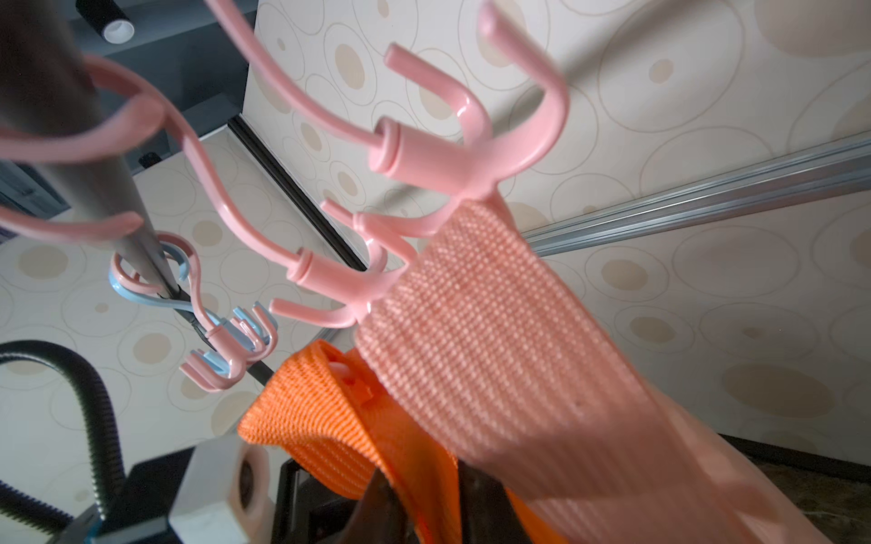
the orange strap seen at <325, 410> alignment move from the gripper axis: left 2.9 centimetres / up 2.2 centimetres
